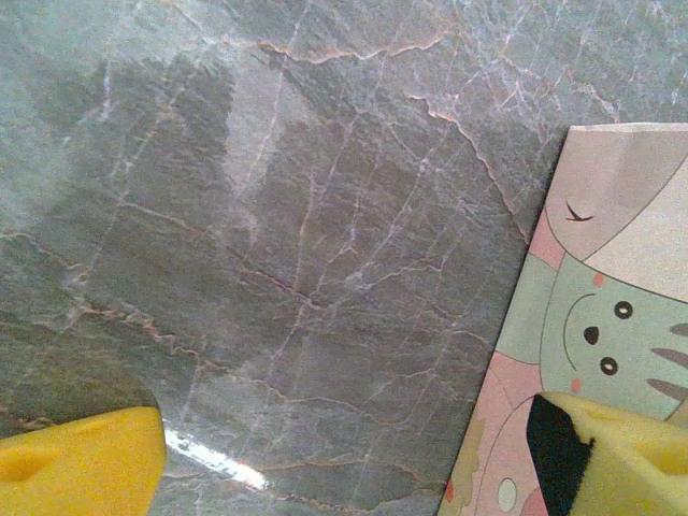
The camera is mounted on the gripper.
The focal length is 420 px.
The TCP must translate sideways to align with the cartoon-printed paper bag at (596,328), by 6.1 cm to the right.
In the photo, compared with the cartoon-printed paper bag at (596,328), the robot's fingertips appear lower.
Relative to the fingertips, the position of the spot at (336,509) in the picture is lower.
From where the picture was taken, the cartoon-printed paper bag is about 10.2 cm away.
